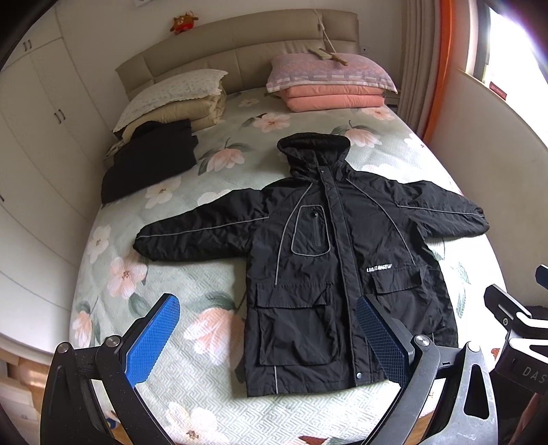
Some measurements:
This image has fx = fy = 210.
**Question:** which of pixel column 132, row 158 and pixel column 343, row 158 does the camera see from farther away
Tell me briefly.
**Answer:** Farther: pixel column 132, row 158

